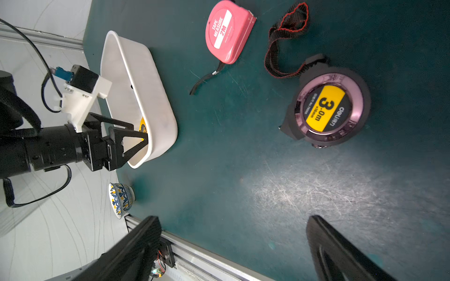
Determine whether the black tape measure at <327, 114> is positioned to the right of the gripper in the frame. True or false?

true

Distance between end-effector fingertips and the pink tape measure at <230, 24>?

20.2cm

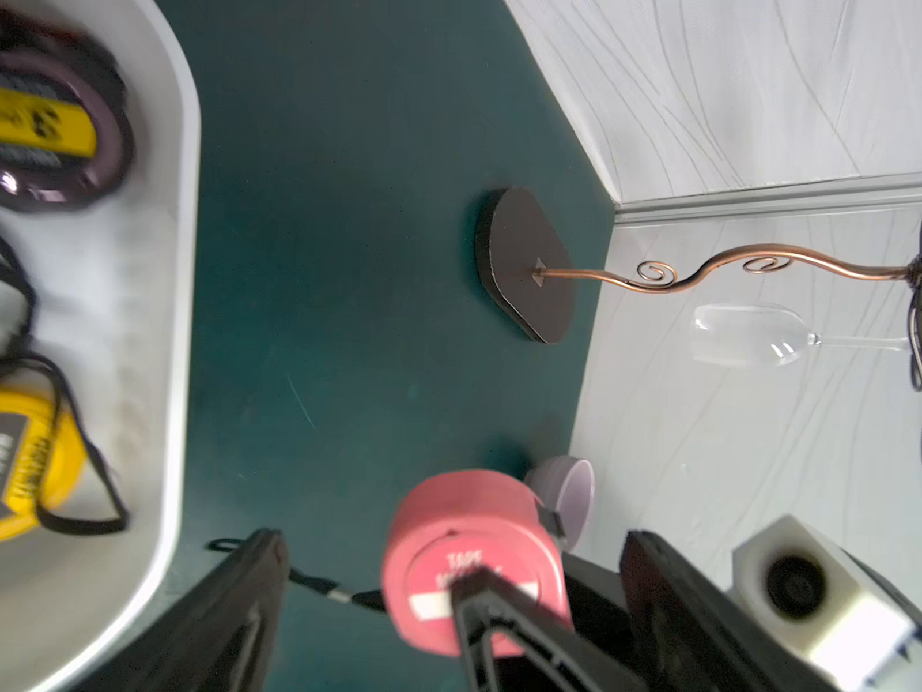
Determine whether the yellow label at <49, 116> is positioned to the right of the gripper in the frame. True or false?

false

Distance between end-effector fingertips and the pink tape measure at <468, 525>?

1.6cm

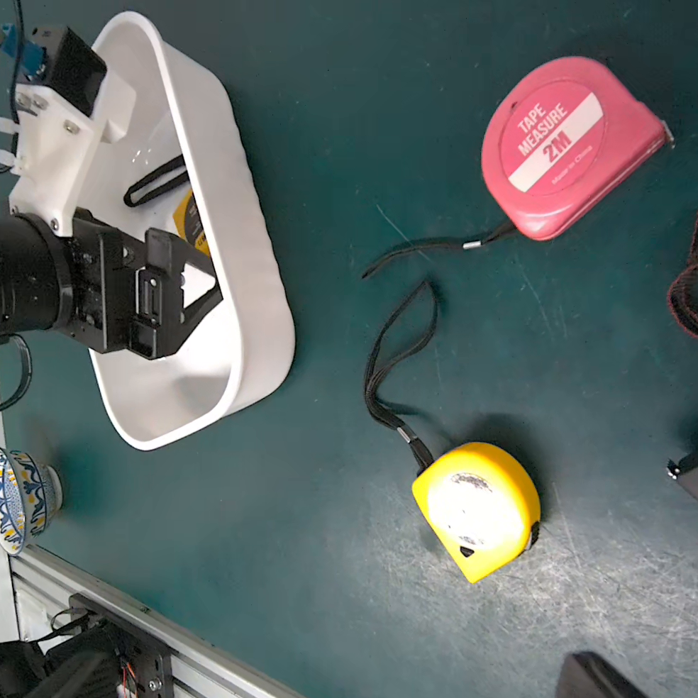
Determine whether the pink tape measure is positioned to the right of the gripper in the frame. True or false?

true

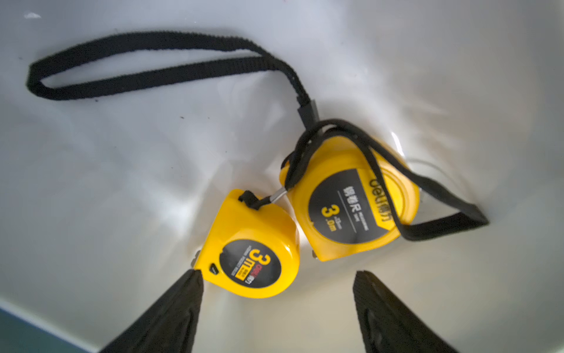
Determine whether the tape measure at <351, 185> is positioned to the right of the gripper in the frame. True or false?

true

